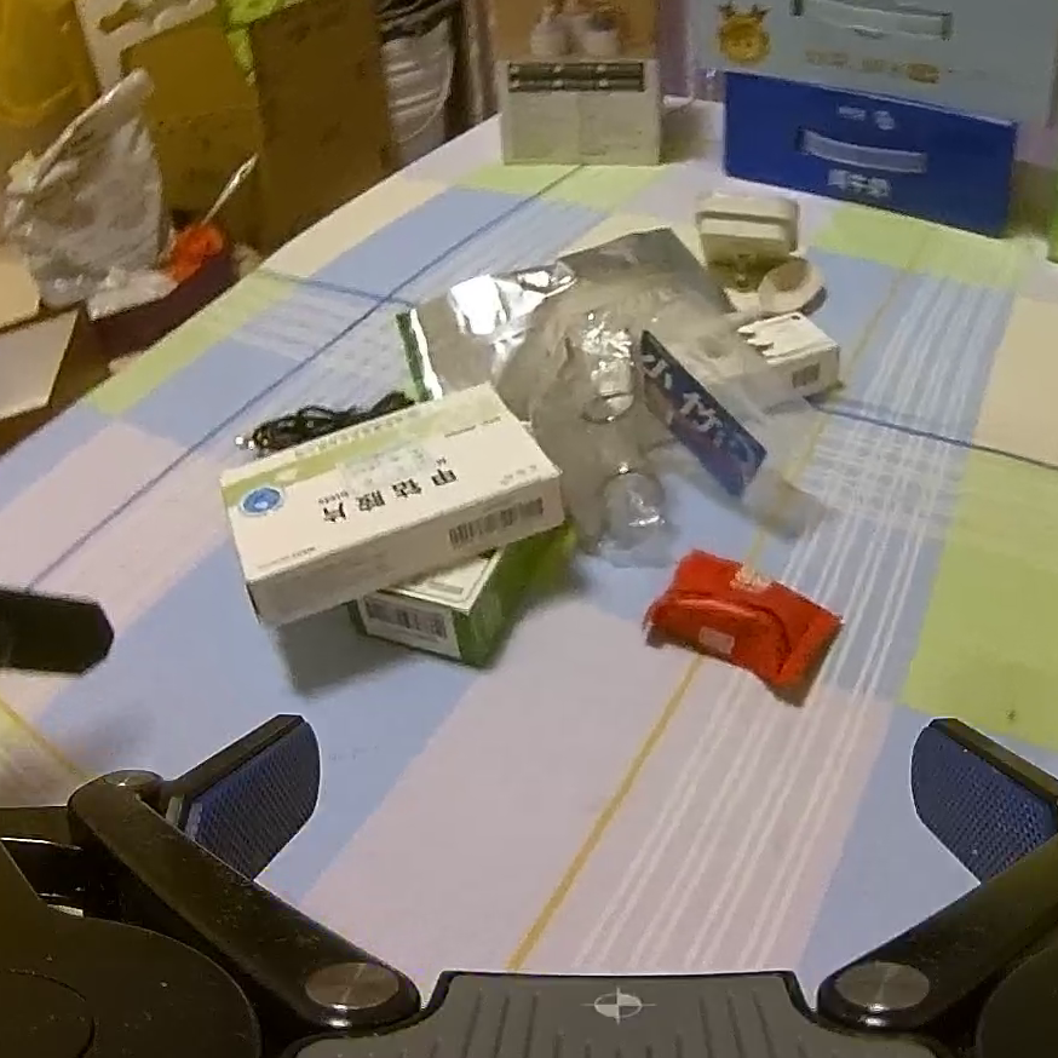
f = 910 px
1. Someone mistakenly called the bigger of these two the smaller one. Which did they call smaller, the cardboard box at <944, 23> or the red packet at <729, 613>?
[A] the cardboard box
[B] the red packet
[A]
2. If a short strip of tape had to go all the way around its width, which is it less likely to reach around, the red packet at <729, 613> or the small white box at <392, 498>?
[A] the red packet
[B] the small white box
[B]
